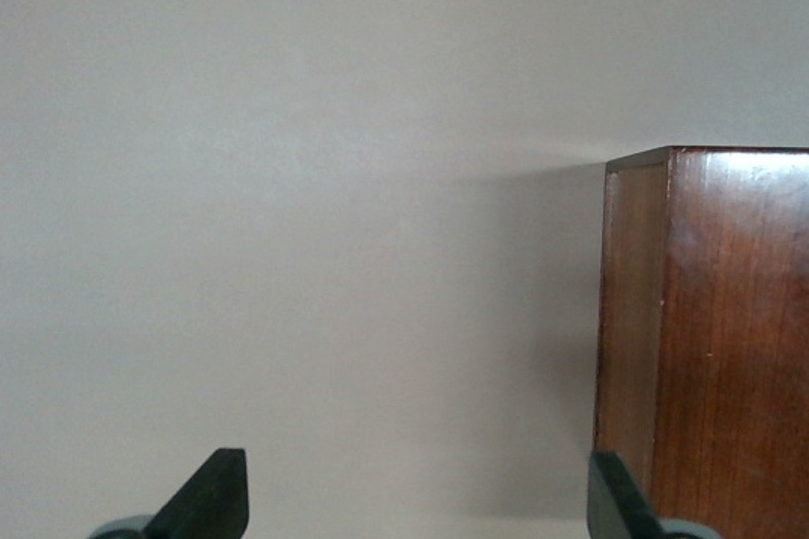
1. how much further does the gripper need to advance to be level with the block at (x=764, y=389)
259 millimetres
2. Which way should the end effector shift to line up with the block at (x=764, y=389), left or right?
Right
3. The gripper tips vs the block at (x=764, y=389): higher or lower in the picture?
Lower
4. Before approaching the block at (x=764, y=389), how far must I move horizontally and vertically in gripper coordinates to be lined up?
240 millimetres right, 55 millimetres down
